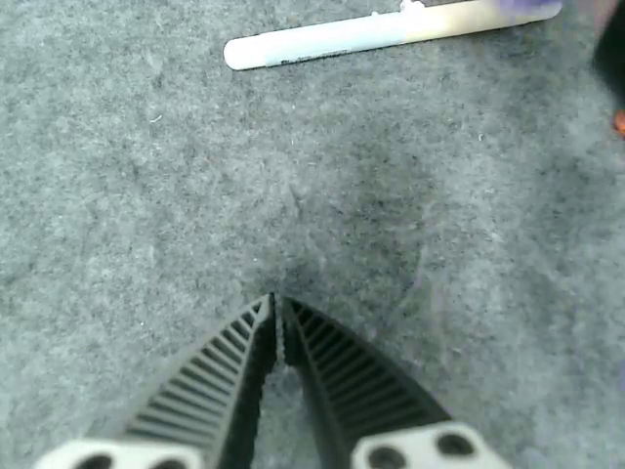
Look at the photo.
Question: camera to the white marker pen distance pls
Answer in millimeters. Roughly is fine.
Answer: Somewhere near 178 mm.

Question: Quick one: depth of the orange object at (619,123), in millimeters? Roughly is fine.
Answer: Looks like 177 mm.

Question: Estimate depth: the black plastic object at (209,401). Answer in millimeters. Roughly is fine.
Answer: The camera is 84 mm from the black plastic object at (209,401).

